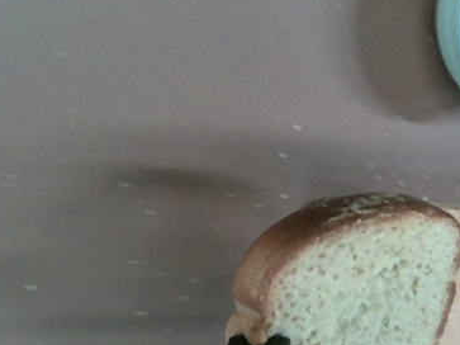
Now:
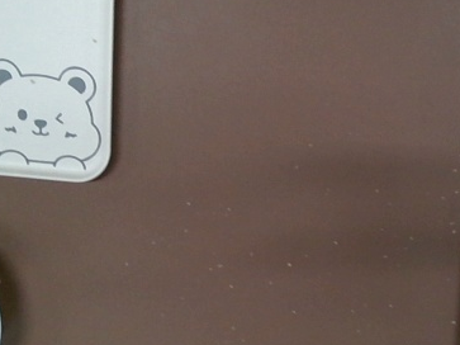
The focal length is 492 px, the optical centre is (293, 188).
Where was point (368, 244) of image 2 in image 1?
[106, 290]
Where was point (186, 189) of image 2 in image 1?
out of view
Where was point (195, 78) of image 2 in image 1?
out of view
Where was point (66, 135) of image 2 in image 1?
out of view
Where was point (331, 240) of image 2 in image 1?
[23, 282]
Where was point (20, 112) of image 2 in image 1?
out of view
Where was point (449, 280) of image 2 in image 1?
out of view
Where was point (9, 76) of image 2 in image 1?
out of view
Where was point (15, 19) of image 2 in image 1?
out of view
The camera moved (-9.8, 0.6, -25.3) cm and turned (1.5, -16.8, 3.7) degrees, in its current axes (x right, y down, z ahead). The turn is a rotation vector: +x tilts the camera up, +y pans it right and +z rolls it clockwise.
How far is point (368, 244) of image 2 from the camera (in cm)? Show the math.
In image 1: (106, 290)
Lens distortion: small
Corrected for the turn = (106, 290) rotated by (-1.5, 16.8, -3.7) degrees = (265, 304)
Disparity in x = 265 - 368 = -103 px
Pixels from centre = 265 - 293 = -28 px
Depth = (focal length * move right - pixels from centre * move ahead) / disparity = (492 * (-9.8) - (-28) * (-25.3)) / (-103) = (-4821.6 - 708.4) / (-103) = -5530 / (-103) = 53.7 cm
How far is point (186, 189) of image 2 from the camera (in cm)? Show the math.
In image 1: out of view, so can't triangulate
Estimated depth ≈ 50.8 cm
